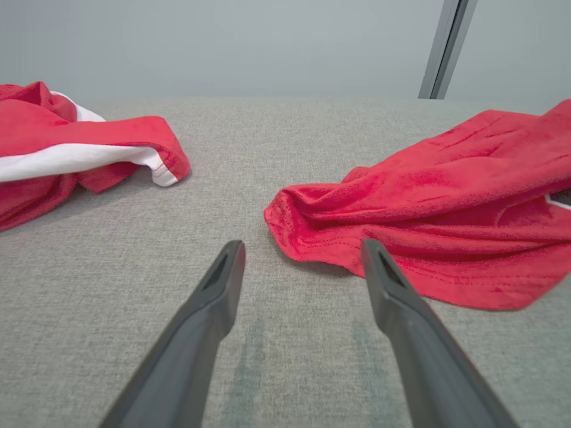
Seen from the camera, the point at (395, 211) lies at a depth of 15 centimeters.
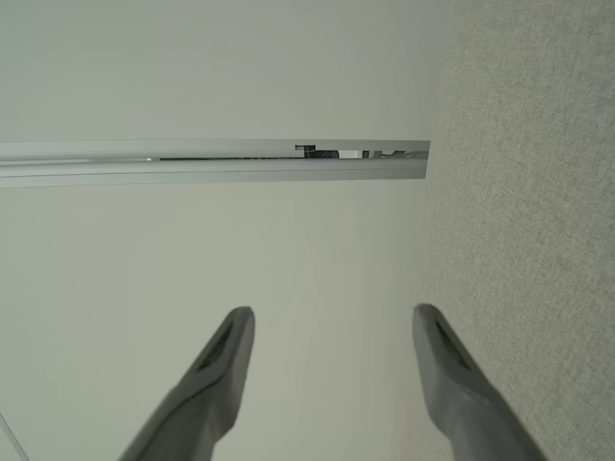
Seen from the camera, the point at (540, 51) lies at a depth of 20 centimeters.
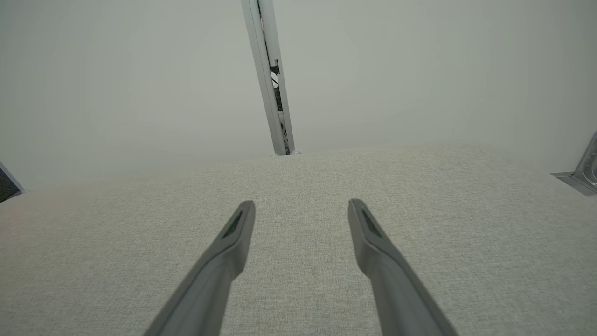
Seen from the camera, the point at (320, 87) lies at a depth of 64 centimeters.
